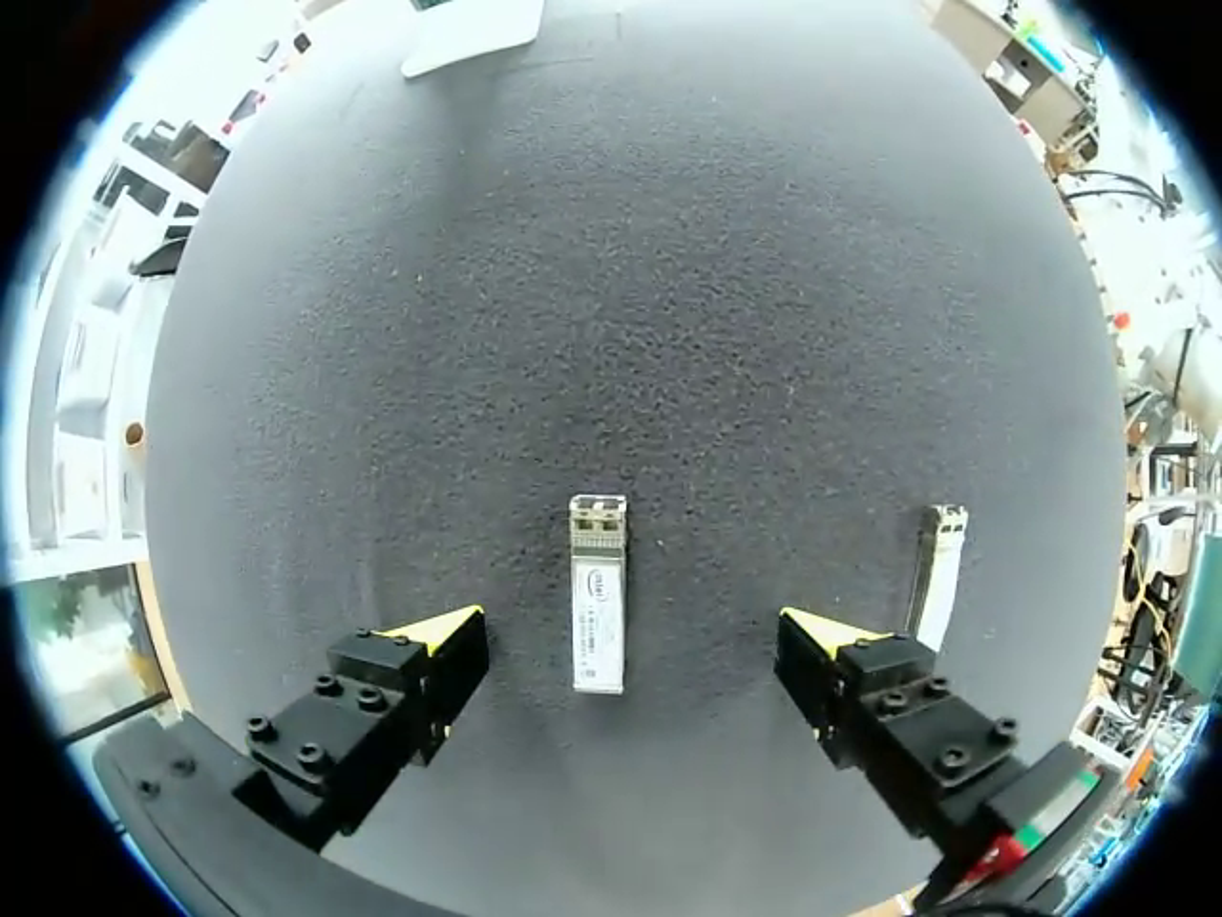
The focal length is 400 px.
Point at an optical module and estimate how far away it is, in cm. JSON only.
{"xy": [598, 619], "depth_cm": 10.0}
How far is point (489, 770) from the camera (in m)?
0.103
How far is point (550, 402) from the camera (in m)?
0.108
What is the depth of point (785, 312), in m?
0.107
